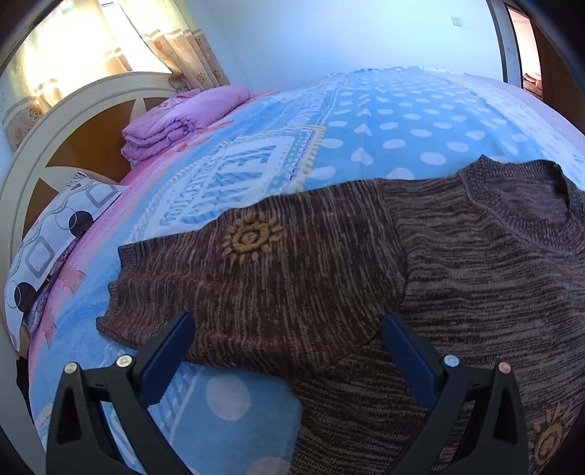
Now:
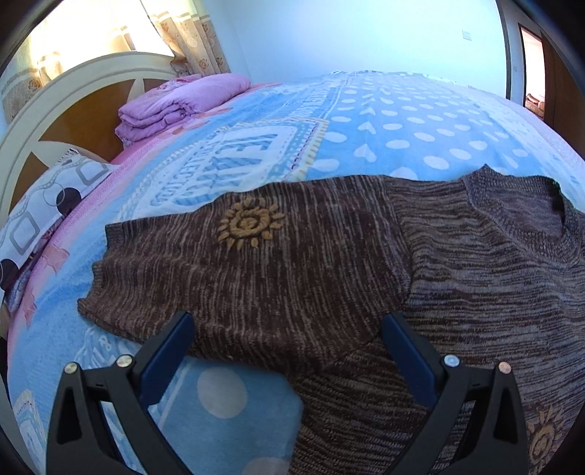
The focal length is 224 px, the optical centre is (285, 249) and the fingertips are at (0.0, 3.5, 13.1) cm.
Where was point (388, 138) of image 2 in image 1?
[385, 139]
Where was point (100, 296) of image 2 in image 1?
[117, 314]
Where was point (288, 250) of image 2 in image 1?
[286, 261]
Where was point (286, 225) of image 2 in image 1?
[285, 237]
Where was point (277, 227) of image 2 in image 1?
[276, 240]
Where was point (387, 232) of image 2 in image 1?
[382, 236]
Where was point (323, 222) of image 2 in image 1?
[319, 232]
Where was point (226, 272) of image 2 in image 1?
[230, 285]
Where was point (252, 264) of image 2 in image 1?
[253, 277]
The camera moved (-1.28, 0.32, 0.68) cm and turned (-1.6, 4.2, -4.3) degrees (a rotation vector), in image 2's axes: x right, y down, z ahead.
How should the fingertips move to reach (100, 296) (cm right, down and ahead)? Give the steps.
Same point in image 1: (117, 314)
Lens distortion: too large to triangulate
Depth by eye: about 15.8 cm
Right of the camera: about -17.9 cm
Down from the camera: about 4.6 cm
From the fingertips = (right, down, depth) - fingertips = (-17.9, 4.6, 15.8) - (0.0, 3.5, 13.1) = (-17.9, 1.1, 2.7) cm
Between the fingers? no
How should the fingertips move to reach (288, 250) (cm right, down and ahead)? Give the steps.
Same point in image 1: (286, 261)
Lens distortion: small
With the camera's turn undone = (286, 261) rotated by (1.6, -4.2, 4.3) degrees = (269, 254)
Parallax in x = 269 - 288 = -19 px
Pixels from centre = 269 - 285 = -16 px
Depth = (focal length * move right - pixels from centre * move ahead) / parallax = (224 * (-1.28) - (-16) * 0.68) / (-19) = (-286.72 - (-10.88)) / (-19) = -275.84 / (-19) = 14.5 cm
Right of the camera = (x - centre x) * depth / focal length = (288 - 285) * 14.5 / 224 = 0.2 cm
Down from the camera = (y - centre y) * depth / focal length = (250 - 249) * 14.5 / 224 = 0.1 cm
From the fingertips = (right, down, depth) - fingertips = (0.2, 0.1, 14.5) - (0.0, 3.5, 13.1) = (0.2, -3.4, 1.4) cm
Between the fingers? no
